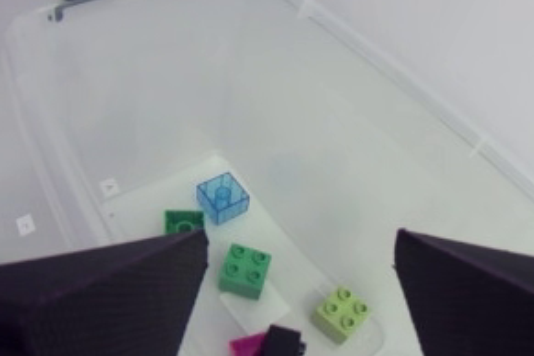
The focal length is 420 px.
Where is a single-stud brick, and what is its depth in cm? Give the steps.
Pixel: (222, 197)
Edges: (201, 208), (242, 187)
Size in pixels = √((242 - 201)² + (208 - 187)²) = 46 px
True size ≈ 3.8 cm
Distance from the camera = focal length · true size / size in pixels = 420 · 3.8 / 46 = 34.7 cm
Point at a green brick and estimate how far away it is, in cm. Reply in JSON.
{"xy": [342, 314], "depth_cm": 27.8}
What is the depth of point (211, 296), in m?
0.286
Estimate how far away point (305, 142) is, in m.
0.298
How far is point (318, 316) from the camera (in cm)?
27.9
